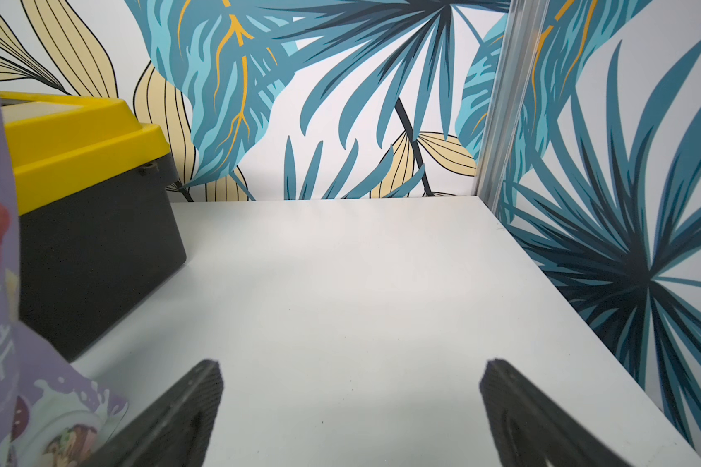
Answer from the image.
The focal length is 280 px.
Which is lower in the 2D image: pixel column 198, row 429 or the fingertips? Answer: pixel column 198, row 429
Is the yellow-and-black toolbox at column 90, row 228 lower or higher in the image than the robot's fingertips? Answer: higher
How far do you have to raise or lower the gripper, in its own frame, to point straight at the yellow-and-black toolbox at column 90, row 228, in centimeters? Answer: down: 2.5 centimeters
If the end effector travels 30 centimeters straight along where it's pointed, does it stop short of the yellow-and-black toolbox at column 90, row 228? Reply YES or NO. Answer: NO
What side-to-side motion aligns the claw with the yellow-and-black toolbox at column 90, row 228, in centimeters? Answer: left: 21.8 centimeters
